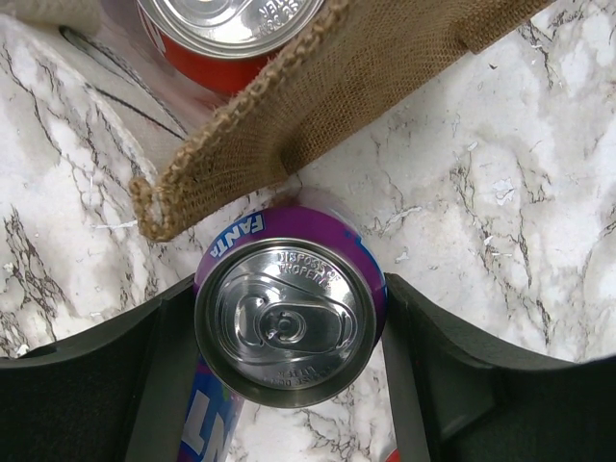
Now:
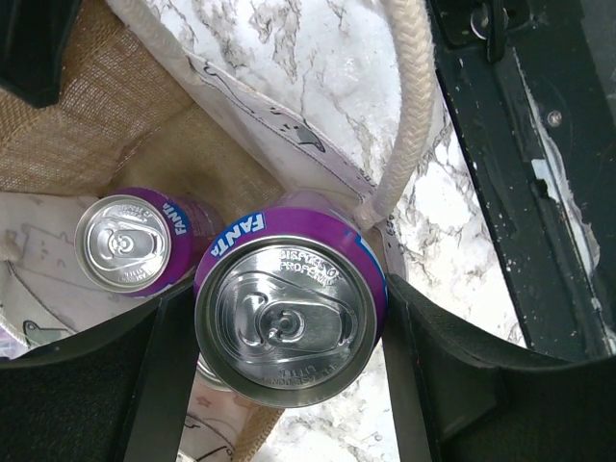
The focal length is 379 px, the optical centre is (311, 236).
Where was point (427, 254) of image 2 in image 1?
[559, 38]
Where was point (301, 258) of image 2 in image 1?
moved
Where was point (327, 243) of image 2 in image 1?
moved
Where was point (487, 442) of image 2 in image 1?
on the gripper
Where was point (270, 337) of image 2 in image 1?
moved
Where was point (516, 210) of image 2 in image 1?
out of view
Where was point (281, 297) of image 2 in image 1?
moved
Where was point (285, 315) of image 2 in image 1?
moved
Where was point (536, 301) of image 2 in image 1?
out of view
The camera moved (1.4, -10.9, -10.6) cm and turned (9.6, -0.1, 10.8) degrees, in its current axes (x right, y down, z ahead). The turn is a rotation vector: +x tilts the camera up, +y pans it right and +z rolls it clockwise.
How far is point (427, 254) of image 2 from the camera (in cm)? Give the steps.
Same point in image 1: (559, 38)
Lens distortion: small
Without the rotation = (559, 38) rotated by (-9.6, 0.1, -10.8) degrees = (508, 74)
Parallax in y = 74 − 254 = -180 px
Pixels from centre = 74 − 236 = -162 px
Depth = (focal length × move down − pixels from centre × move ahead) ÷ parallax = (379 × (-10.9) − (-162) × (-10.6)) ÷ (-180) = (-4131.1 − 1717.2) ÷ (-180) = -5848.3 ÷ (-180) = 32.5 cm
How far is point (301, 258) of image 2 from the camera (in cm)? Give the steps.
Same point in image 1: it moved, so can't triangulate
Depth ≈ 11.2 cm
